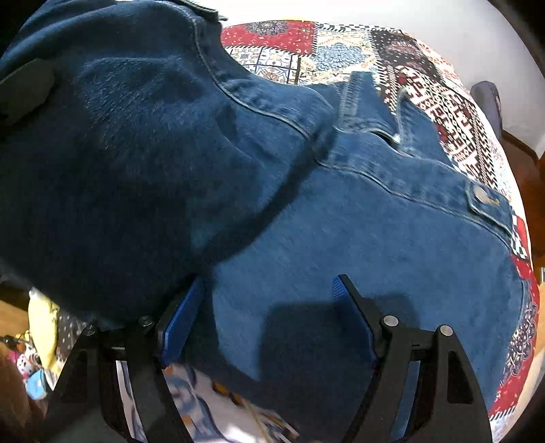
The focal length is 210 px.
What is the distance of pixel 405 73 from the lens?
0.23 m

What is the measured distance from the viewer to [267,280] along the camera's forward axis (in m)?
0.12

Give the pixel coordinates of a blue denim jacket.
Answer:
(391, 232)

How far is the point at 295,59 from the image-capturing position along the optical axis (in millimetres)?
328

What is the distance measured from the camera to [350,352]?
98 mm

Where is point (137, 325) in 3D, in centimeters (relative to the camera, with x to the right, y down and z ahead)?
(-5.3, 4.0, 6.6)

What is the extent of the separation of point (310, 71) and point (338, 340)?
0.43 meters

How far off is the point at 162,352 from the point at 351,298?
83 millimetres

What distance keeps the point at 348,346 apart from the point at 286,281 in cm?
5.5

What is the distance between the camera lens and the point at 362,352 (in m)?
0.07

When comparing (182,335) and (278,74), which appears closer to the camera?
(182,335)

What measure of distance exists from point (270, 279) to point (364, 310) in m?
0.06

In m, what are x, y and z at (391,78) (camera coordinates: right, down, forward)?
(0.204, -0.242, 0.233)

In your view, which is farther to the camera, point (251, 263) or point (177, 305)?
point (251, 263)

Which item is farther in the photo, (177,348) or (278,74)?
(278,74)

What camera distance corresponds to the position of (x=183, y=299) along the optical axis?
0.284 ft

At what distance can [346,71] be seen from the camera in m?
0.28

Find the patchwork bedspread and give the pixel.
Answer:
(439, 92)

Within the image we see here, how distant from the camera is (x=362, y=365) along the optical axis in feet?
0.31
